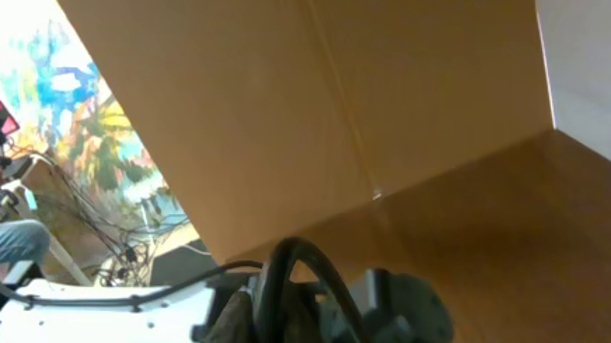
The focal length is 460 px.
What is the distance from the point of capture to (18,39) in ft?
6.871

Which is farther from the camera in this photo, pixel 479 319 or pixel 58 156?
pixel 58 156

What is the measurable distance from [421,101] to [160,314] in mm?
758

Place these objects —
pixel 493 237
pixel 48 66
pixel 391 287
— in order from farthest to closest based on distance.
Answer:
pixel 48 66 > pixel 493 237 > pixel 391 287

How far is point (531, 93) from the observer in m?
1.019

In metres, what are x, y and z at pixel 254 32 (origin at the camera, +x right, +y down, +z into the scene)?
(-0.095, -0.256, 0.822)

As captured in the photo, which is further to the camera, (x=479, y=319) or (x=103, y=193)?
(x=103, y=193)

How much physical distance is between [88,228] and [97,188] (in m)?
0.252

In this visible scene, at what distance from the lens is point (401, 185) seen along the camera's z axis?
3.444 ft

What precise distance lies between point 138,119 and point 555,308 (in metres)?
0.775

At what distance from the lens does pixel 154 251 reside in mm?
2552

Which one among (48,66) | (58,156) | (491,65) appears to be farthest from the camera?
(58,156)

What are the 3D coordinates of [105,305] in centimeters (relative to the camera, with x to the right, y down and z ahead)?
(-15.6, 10.5, 34.9)

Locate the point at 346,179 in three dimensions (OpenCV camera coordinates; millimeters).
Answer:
(89, 17, 1014)

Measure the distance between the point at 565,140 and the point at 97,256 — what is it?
2465mm

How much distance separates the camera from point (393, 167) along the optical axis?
1023mm

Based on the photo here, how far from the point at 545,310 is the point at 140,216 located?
230.8 cm

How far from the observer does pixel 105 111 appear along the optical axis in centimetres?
231.3

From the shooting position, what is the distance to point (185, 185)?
95.3cm

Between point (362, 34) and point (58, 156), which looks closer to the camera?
point (362, 34)

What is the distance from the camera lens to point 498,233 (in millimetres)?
862

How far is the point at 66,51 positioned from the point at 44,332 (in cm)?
218.8

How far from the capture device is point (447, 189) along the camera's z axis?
100.5 centimetres
